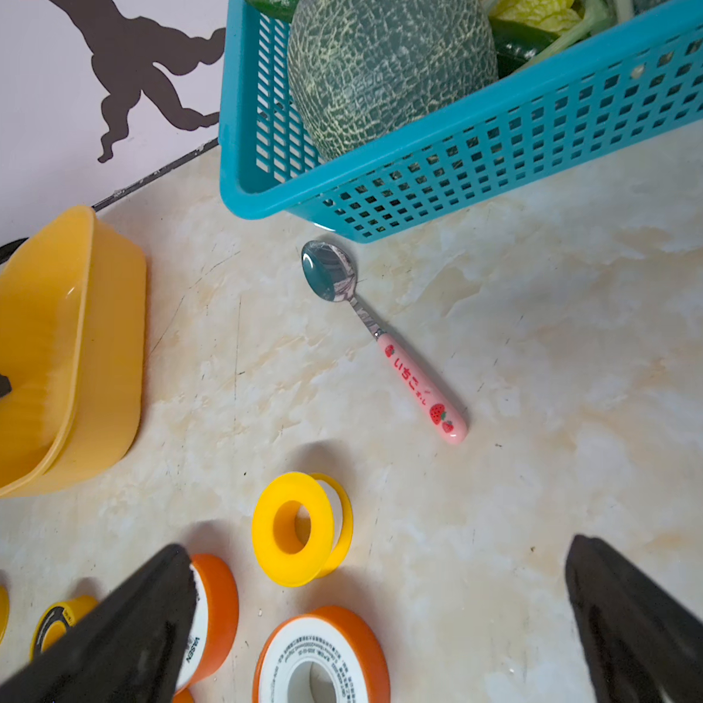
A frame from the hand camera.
Input: If the arm swaps the places of the yellow spool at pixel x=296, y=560 and the pink handle, which way does the yellow spool travel in the image, right or left?
Output: right
Input: Going to the yellow spool after the pink handle, would the gripper head right or left?
Output: left
Input: Which side of the teal basket at pixel x=702, y=54 do I nudge, left or right, so it ends up closer to the middle of the image?
Output: right
